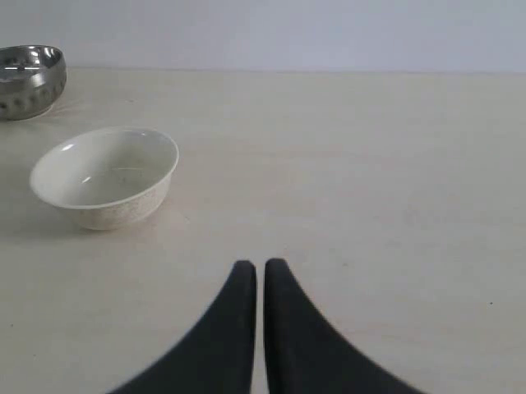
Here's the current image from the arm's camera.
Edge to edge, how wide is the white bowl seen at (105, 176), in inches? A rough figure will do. Around 5 inches
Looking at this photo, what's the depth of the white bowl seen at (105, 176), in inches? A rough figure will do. Around 17 inches
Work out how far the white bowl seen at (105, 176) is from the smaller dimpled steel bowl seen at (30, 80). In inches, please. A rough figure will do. Around 7 inches
